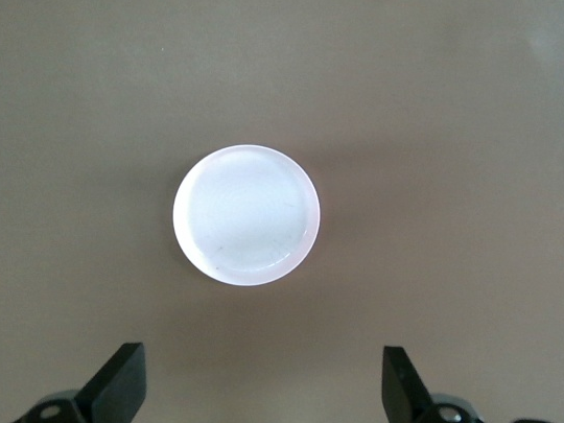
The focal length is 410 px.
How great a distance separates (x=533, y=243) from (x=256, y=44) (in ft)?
1.582

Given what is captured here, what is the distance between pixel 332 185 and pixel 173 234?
0.216 metres

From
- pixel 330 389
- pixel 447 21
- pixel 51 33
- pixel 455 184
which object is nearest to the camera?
pixel 51 33

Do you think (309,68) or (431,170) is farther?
(431,170)

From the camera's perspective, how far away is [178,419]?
593mm

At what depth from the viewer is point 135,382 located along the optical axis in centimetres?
14.4

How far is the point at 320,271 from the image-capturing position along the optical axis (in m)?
0.559

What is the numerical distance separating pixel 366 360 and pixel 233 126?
390 millimetres

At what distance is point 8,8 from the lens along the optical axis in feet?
1.467

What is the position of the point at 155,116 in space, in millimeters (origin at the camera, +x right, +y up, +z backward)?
(-152, 115, -490)

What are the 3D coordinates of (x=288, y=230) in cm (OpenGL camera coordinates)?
(0.9, -2.5, -53.9)

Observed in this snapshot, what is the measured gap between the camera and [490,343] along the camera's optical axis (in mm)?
615

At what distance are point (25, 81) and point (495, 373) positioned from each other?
77.0cm

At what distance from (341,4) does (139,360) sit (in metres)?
0.464

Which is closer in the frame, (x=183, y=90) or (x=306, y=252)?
(x=183, y=90)

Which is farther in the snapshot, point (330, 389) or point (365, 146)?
point (330, 389)

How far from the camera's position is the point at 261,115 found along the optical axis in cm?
50.2

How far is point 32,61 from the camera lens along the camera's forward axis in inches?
18.19

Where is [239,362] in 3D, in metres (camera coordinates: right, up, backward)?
(-0.060, -0.217, -0.581)

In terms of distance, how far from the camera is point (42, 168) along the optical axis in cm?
49.1

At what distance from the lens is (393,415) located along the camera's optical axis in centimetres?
13.2

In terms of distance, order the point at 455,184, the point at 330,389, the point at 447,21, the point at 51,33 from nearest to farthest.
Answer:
the point at 51,33 → the point at 447,21 → the point at 455,184 → the point at 330,389

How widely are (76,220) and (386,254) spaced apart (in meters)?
0.410
